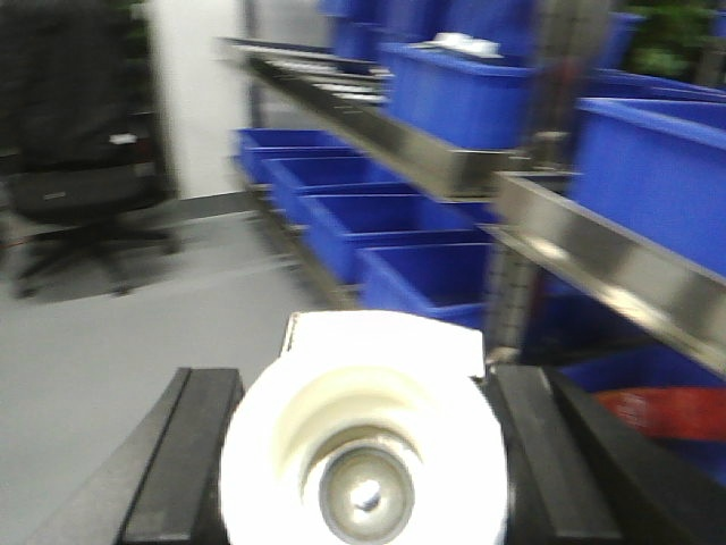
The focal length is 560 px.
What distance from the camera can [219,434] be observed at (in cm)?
9.4

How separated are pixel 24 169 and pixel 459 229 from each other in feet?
5.94

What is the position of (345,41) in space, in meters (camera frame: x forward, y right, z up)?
(2.402, -0.073, 0.903)

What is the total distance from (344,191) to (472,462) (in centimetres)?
194.5

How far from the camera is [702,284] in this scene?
62.6 centimetres

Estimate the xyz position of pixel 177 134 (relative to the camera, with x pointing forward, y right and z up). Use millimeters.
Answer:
(2670, -869, 565)

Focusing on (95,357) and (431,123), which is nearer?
(431,123)

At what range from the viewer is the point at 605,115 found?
2.550 ft

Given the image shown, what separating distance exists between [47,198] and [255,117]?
3.315 feet

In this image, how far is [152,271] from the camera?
238.1 cm

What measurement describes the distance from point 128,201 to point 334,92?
103.6cm

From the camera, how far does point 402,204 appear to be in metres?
2.01

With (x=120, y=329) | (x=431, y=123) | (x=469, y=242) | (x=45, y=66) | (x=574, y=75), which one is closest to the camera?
(x=574, y=75)

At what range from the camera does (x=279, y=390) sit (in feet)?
0.33

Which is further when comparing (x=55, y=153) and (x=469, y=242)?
(x=55, y=153)

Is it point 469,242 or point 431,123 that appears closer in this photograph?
point 431,123

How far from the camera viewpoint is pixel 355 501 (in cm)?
9.5

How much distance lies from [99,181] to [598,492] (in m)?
2.40

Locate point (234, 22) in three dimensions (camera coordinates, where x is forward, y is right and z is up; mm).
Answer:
(2538, -572, 1037)

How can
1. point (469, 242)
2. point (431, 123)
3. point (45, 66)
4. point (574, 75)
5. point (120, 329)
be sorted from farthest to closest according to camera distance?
point (45, 66), point (120, 329), point (469, 242), point (431, 123), point (574, 75)

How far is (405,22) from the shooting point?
1965mm

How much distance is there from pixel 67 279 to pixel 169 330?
0.61 metres

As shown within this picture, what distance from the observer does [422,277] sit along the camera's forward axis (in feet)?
5.30
